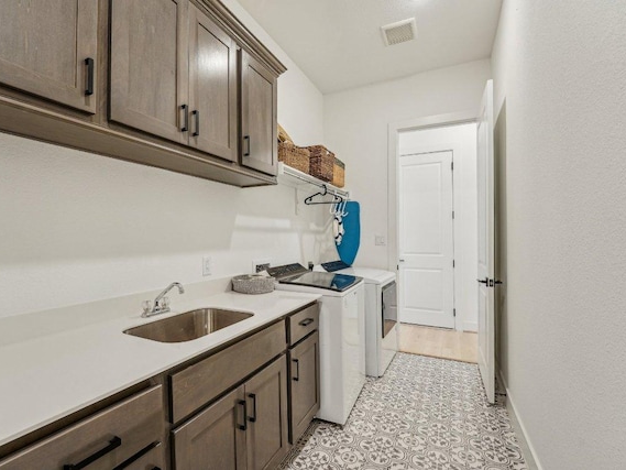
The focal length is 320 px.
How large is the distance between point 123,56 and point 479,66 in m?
3.15

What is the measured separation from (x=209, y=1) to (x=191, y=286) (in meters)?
1.44

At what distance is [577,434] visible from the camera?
109 cm

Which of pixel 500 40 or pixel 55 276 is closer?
pixel 55 276

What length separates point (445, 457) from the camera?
5.89 feet

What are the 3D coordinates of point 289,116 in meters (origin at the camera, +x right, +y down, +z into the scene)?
(-0.22, -1.10, 2.95)

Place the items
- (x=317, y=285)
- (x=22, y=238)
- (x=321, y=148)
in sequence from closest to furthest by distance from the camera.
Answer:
(x=22, y=238), (x=317, y=285), (x=321, y=148)

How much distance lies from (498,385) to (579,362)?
1.86m

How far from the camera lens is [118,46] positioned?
1.10m

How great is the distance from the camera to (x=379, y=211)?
11.3ft

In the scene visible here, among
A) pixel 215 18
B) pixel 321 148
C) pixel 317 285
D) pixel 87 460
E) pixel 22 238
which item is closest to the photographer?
pixel 87 460

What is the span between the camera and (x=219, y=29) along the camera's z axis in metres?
1.59

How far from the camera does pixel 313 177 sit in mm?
2589

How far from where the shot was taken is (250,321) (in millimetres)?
1374

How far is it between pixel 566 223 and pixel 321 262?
2.49m

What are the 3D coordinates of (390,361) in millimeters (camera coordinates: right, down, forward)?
(732, 1208, 3060)

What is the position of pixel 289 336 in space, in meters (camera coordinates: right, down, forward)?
(-0.12, 0.53, 1.67)

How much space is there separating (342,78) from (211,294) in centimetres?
264

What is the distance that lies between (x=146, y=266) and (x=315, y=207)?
2.06m

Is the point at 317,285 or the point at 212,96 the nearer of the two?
the point at 212,96

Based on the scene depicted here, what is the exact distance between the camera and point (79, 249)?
1.28 m

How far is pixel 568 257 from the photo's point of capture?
115 cm

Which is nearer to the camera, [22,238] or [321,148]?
[22,238]
